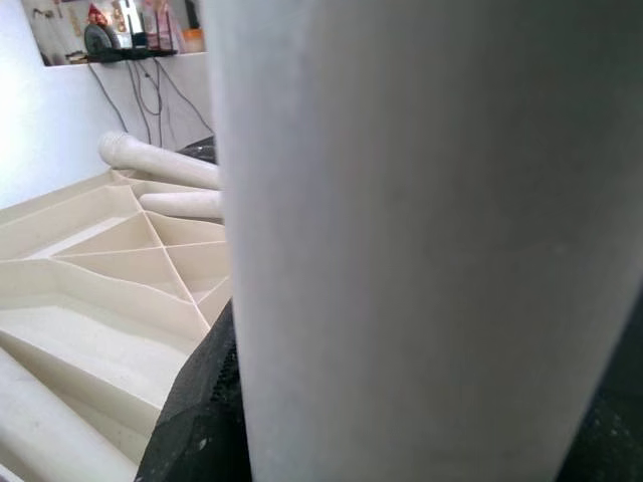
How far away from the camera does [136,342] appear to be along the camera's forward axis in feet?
0.868

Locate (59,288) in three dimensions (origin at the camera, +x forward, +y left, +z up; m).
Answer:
(0.324, 0.212, -0.041)

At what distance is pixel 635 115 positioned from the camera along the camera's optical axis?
0.041m

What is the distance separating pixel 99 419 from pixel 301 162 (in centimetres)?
23.6

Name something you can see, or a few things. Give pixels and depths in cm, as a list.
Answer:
- leg (422, 231): 4.6 cm

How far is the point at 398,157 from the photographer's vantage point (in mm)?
43

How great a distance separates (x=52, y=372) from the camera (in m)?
0.245

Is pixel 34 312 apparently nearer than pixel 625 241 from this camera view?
No

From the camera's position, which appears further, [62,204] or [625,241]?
[62,204]

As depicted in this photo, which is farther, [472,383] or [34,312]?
[34,312]

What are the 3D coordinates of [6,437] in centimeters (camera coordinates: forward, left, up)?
(19.4, 15.2, -9.6)

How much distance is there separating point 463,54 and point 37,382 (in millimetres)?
281

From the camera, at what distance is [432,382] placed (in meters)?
0.053

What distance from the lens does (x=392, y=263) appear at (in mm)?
47

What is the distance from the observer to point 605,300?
0.053 meters

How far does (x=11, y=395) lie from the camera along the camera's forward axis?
0.707 ft

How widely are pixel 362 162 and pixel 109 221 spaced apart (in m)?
0.464

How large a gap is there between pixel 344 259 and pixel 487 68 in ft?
0.082
